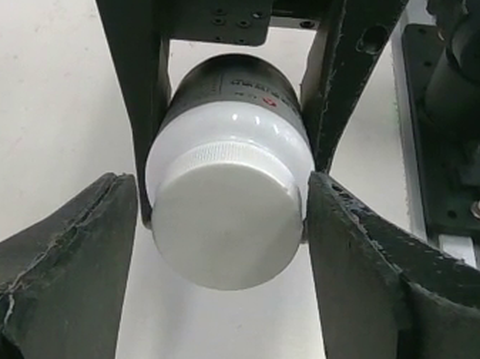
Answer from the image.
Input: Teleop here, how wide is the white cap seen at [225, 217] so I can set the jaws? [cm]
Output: 3.8
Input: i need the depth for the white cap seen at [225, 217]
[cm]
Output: 14.1
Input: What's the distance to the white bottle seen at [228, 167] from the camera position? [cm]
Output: 13.6
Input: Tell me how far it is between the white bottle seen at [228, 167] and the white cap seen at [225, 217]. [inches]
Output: 0.6
